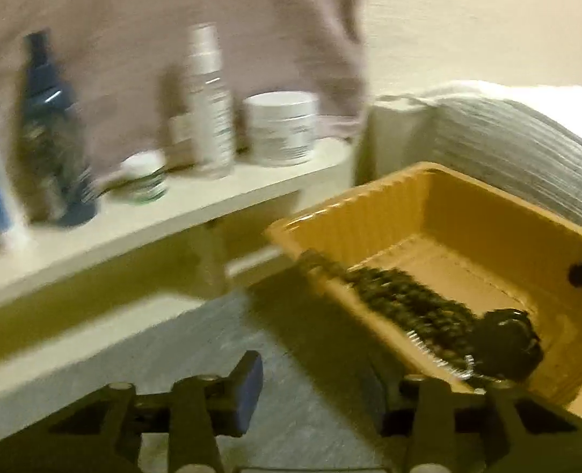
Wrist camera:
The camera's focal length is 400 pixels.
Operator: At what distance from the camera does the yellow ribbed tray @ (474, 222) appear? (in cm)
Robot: 35.3 cm.
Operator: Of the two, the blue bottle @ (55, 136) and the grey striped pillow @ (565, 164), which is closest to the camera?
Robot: The blue bottle.
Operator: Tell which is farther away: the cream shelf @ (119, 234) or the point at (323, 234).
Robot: The point at (323, 234).
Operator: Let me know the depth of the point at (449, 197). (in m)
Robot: 0.374 m.
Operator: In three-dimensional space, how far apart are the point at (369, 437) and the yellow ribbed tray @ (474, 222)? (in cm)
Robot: 22.9 cm.
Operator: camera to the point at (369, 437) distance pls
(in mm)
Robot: 221 mm.
